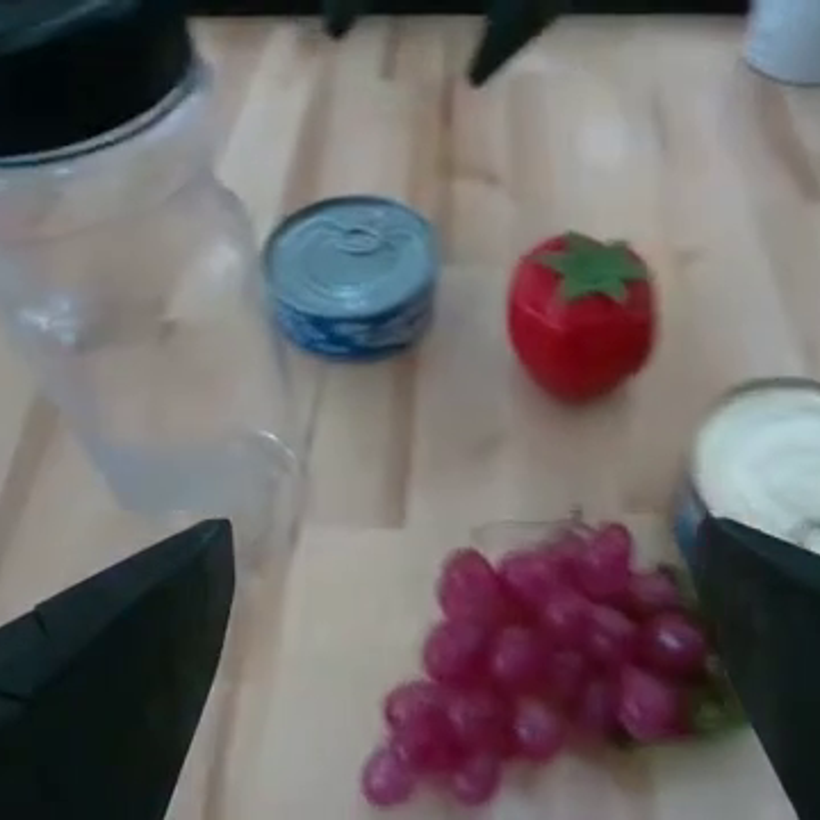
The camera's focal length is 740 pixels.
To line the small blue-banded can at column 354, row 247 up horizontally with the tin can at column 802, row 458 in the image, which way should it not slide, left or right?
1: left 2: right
1
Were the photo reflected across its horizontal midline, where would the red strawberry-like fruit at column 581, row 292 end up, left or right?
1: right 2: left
1
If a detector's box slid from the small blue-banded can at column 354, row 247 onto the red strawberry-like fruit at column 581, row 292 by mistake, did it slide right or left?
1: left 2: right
2
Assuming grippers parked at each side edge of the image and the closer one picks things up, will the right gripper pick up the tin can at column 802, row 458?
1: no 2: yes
2
